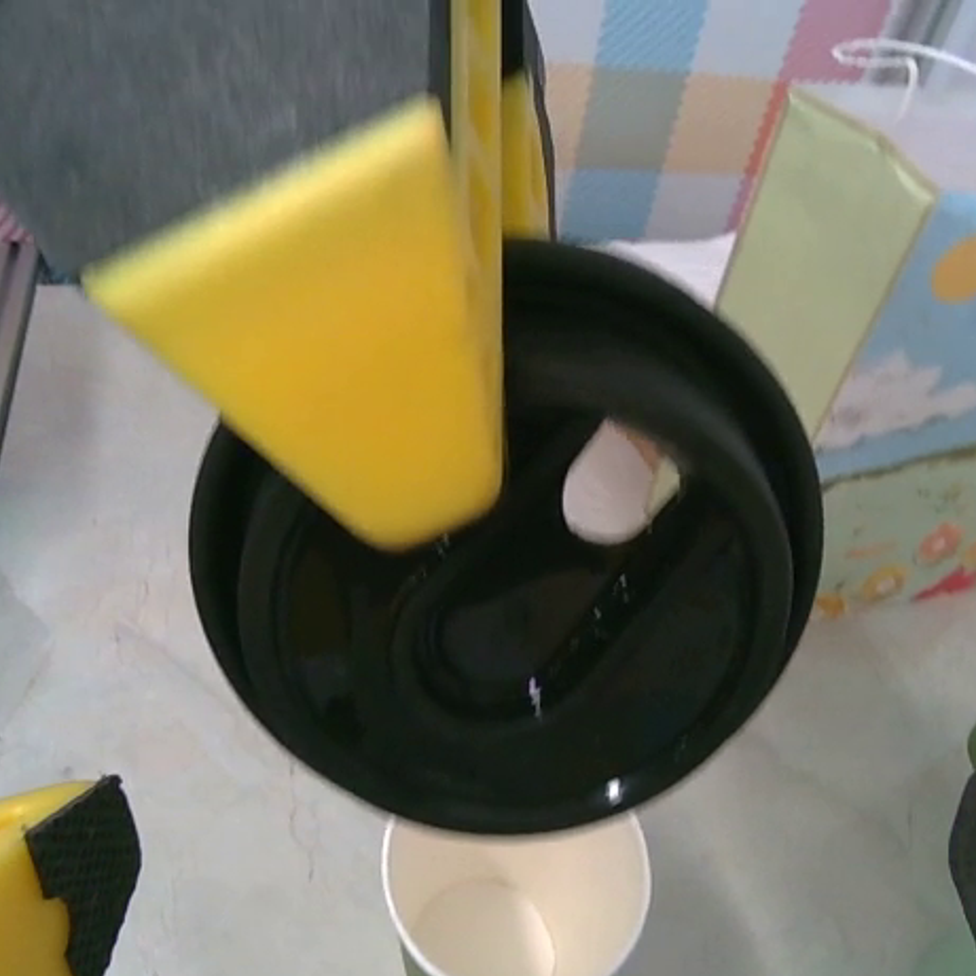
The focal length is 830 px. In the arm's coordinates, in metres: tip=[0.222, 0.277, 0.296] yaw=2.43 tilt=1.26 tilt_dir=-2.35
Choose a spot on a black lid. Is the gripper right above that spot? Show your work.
Black lid: pixel (502, 615)
Going straight down, the gripper lands: below the picture
Error right in the picture ≈ -0.007 m
Error up in the picture ≈ 0.023 m
Picture right, in the arm's axes = (cos(yaw), sin(yaw)) = (cos(2.43), sin(2.43)) = (-0.757, 0.653)
Picture up, in the arm's axes = (-sin(yaw), cos(yaw)) = (-0.653, -0.757)
Move = error right × picture right + error up × picture up = -0.007 × (-0.757, 0.653) + 0.023 × (-0.653, -0.757) = (-0.010, -0.022) m
Goal = tip + move = (0.222, 0.277) + (-0.010, -0.022) = (0.212, 0.255) m
Distance to move = √((-0.010)² + (-0.022)²) = 0.024 m
Lined up (within 0.02 m)? 0.024 ≥ 0.02, so no
